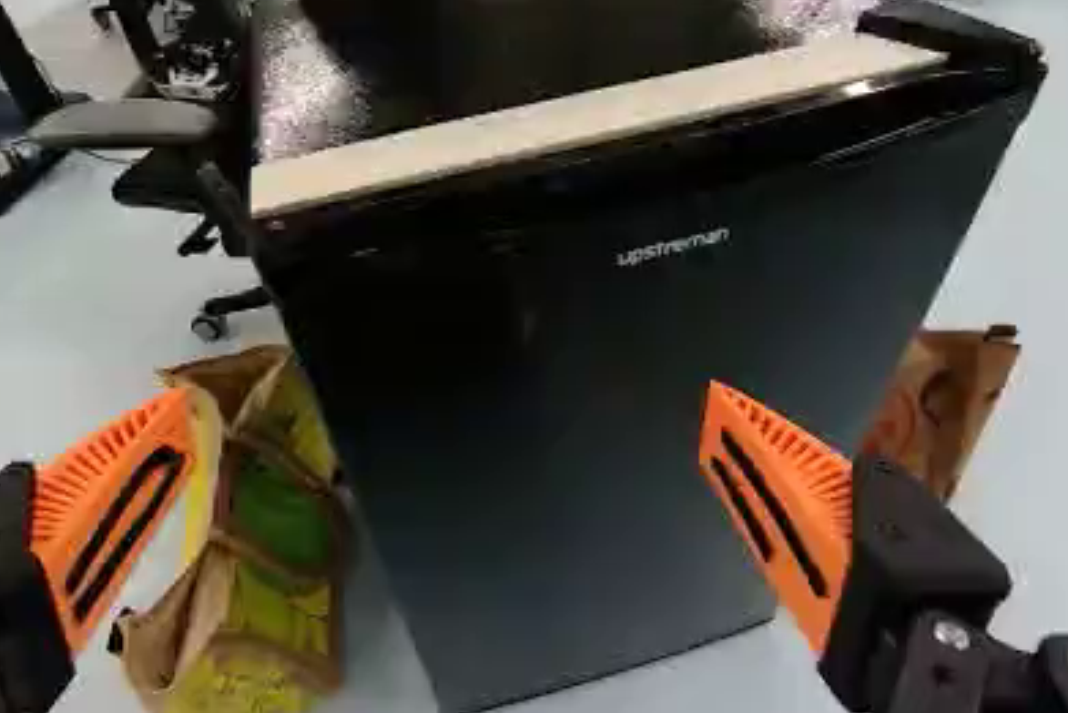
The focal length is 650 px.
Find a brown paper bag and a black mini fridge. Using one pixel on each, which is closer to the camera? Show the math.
Brown paper bag: pixel (951, 372), depth ≈ 82.1 cm
Black mini fridge: pixel (583, 178), depth ≈ 35.3 cm
Depths: 35.3 < 82.1
Closer: black mini fridge
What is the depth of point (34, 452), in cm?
123.3
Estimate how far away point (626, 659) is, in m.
0.81
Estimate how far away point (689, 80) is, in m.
0.40
